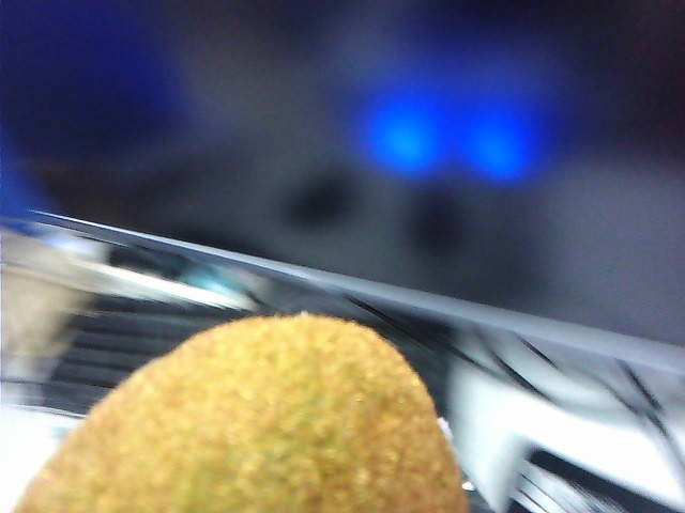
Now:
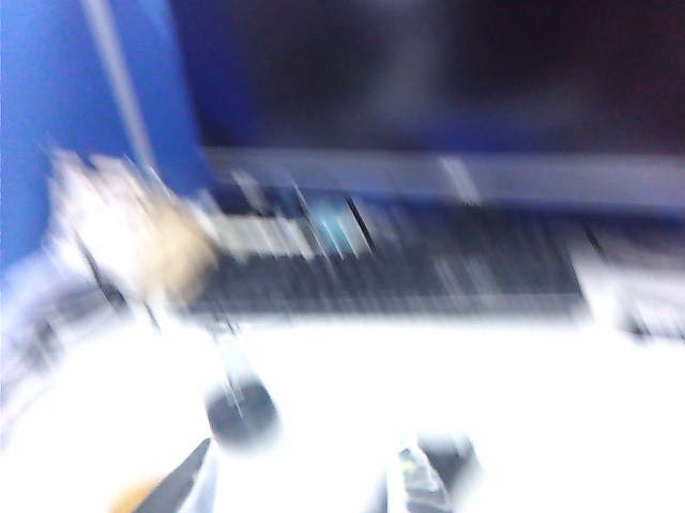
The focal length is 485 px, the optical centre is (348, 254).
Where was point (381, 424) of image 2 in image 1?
out of view
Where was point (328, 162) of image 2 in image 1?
[194, 254]
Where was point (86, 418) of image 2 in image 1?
out of view
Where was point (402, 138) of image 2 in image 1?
[266, 246]
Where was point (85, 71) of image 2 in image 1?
out of view
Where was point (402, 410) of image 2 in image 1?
out of view
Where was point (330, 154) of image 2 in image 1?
[194, 247]
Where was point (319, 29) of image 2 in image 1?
[141, 124]
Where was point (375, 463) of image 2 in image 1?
out of view
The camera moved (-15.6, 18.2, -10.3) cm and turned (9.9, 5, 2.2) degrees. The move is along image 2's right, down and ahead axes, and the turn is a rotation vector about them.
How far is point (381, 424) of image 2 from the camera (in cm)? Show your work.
In image 1: out of view, so can't triangulate
Estimated depth: about 39.9 cm
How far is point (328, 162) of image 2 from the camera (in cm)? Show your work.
In image 1: (194, 254)
Lens distortion: small
Without the rotation = (194, 254) rotated by (-9.9, -5, -2.2) degrees = (145, 347)
Disparity in y = 347 - 162 = 185 px
Pixels from centre = 347 - 254 = 93 px
Depth = (focal length * move down - pixels from centre * move ahead) / disparity = (485 * 18.2 - 93 * (-10.3)) / 185 = (8827 - (-957.9)) / 185 = 9784.9 / 185 = 52.9 cm
